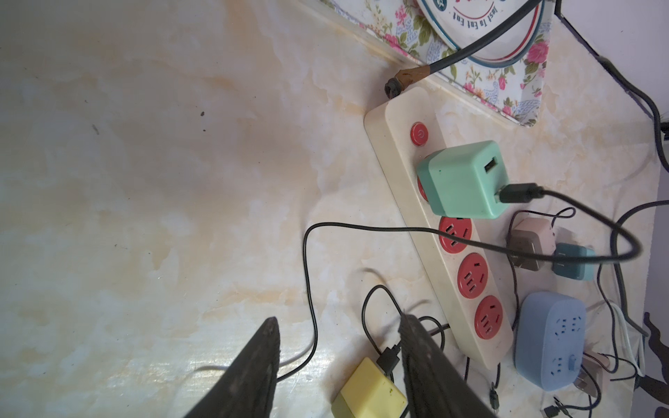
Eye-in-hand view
In top-left-origin pixel coordinates, is the y of the power strip minus the y of the yellow plug adapter at pixel [370, 396] positive or negative?
[1] positive
[2] negative
=> 2
If the gripper slid straight sideways into the teal plug adapter at pixel [463, 176], which side of the teal plug adapter at pixel [463, 176], as the camera sees it, would not take the hit, left or right?
[1] left
[2] right
=> 2
If this image loads line by line from the top down, which of the teal plug adapter at pixel [463, 176] or the yellow plug adapter at pixel [370, 396] appears on screen first?
[1] the teal plug adapter
[2] the yellow plug adapter
=> 1
